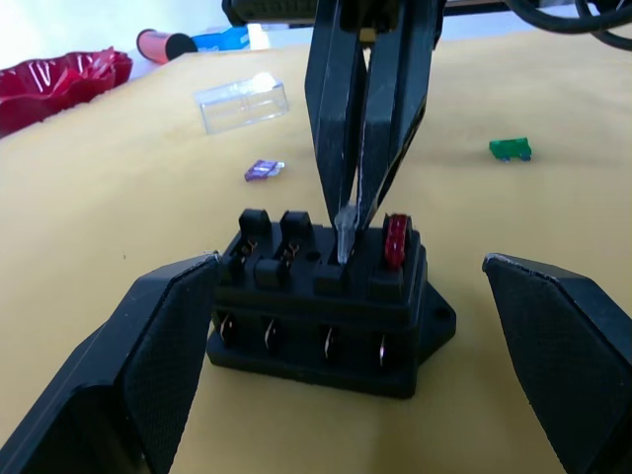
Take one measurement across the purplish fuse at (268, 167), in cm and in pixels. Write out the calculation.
Real size ≈ 2.2 cm
Edges: (246, 171), (283, 166)
Apparent size = sqrt((283 - 246)^2 + (171 - 166)^2) = 37 px
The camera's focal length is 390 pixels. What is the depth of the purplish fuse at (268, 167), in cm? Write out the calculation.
Distance from the camera = focal length * real size / apparent size = 390 * 2.2 / 37 = 23.2 cm
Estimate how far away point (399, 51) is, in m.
0.103
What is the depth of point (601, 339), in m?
0.060
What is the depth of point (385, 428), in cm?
10.1
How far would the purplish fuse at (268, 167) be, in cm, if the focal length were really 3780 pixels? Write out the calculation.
Distance from the camera = focal length * real size / apparent size = 3780 * 2.2 / 37 = 224.8 cm
